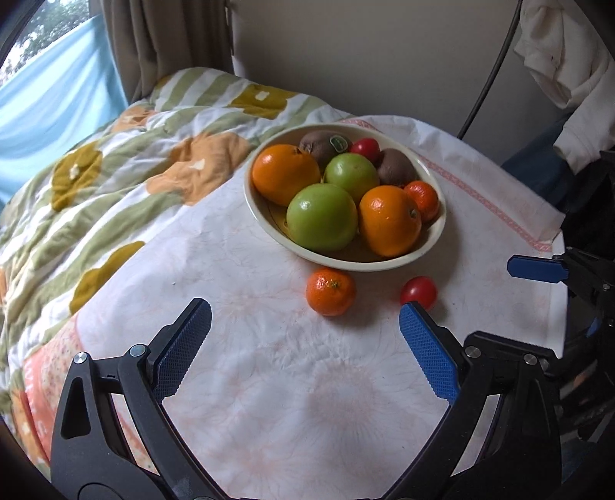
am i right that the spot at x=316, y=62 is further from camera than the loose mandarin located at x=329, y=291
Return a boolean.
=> True
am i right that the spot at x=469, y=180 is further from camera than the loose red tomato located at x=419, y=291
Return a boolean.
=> True
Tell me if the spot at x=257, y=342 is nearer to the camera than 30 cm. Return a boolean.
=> True
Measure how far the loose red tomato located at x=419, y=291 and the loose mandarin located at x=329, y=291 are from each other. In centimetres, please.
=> Approximately 7.1 cm
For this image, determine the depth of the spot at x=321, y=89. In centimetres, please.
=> Approximately 88.1 cm
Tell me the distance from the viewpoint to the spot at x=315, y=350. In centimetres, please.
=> Approximately 15.8 cm
